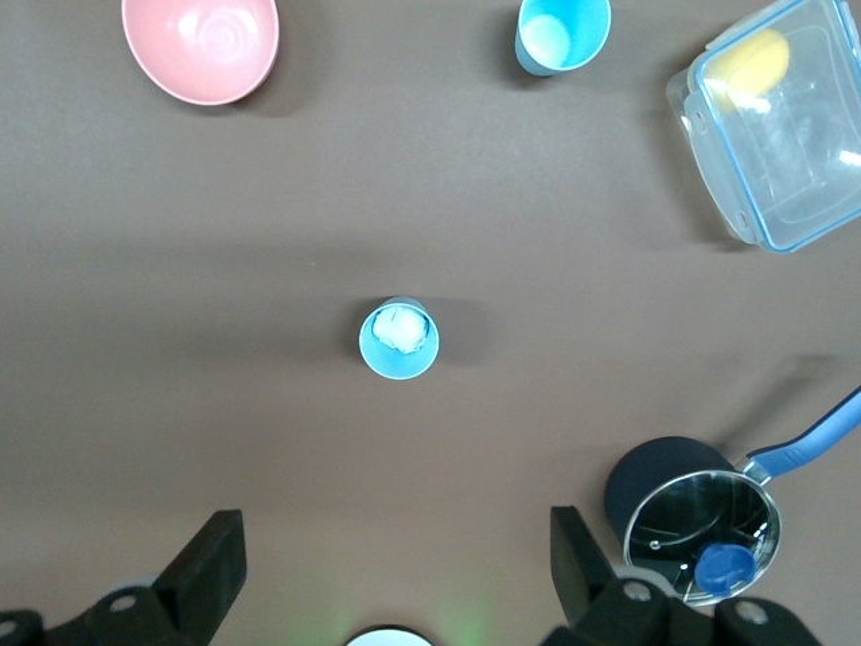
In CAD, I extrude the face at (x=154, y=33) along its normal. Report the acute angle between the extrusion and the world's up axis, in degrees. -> 41 degrees.
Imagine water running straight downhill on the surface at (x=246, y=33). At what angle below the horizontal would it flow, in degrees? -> 6 degrees.
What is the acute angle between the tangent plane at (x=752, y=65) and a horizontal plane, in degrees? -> 14 degrees.
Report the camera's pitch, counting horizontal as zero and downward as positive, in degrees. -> 75 degrees.
